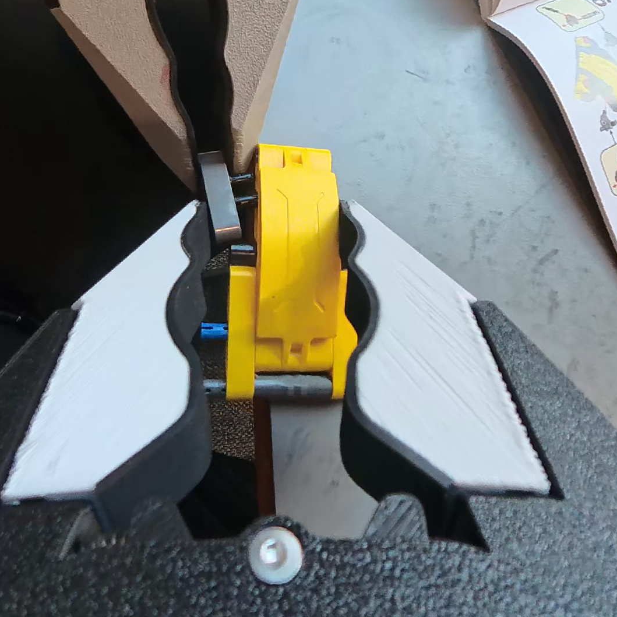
Q: How much distance separates the camera from pixel (212, 246) (millimetres)?
A: 140 mm
Q: distance camera pixel (43, 356)
(Unit: millimetres)
A: 80 mm
Q: In this picture, how far from the camera is pixel (230, 109) (millimetres)?
A: 127 mm
Q: depth of pixel (393, 616)
(Unit: millimetres)
A: 52 mm
Q: Which one is closer up, pixel (236, 515) or pixel (370, 144)?
A: pixel (370, 144)
